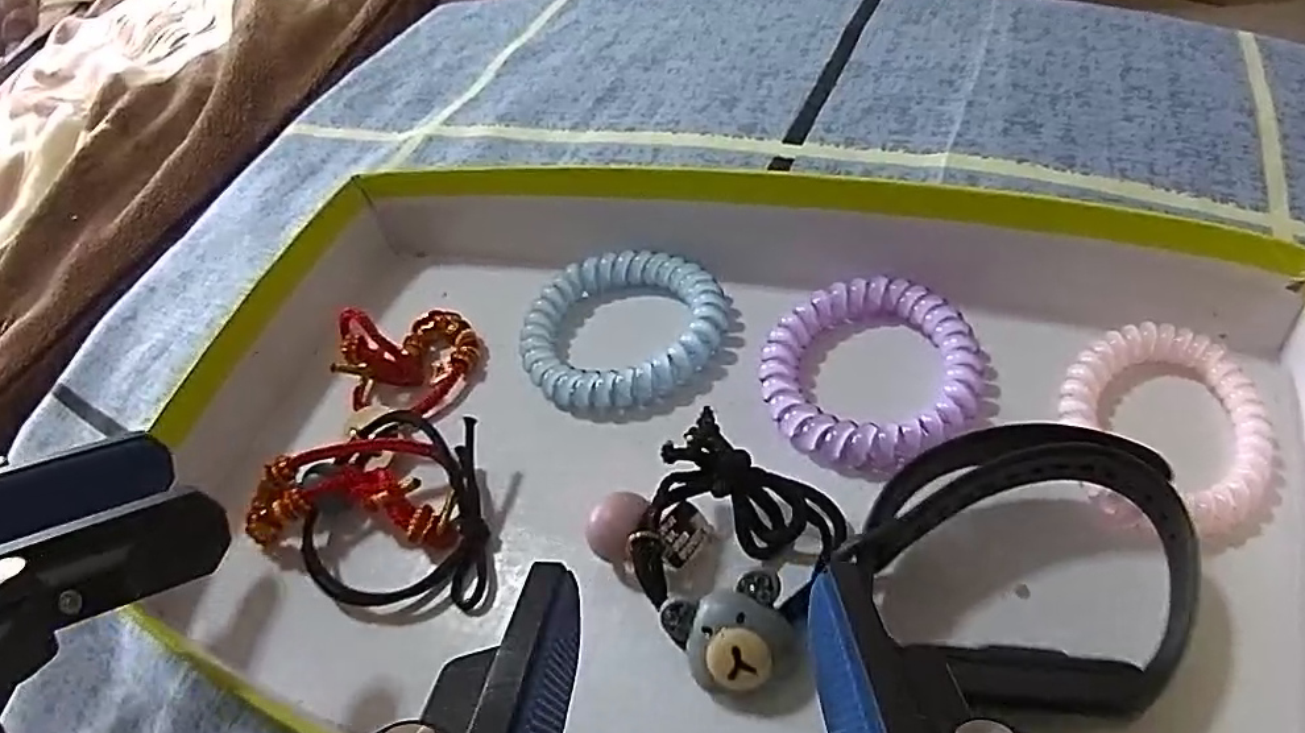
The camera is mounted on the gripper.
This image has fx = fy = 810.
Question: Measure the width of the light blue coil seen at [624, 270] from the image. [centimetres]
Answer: 5.4 cm.

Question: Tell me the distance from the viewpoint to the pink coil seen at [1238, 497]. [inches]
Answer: 5.4 in.

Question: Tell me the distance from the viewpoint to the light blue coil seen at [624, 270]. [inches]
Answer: 8.6 in.

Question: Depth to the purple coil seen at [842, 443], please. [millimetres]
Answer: 167 mm.

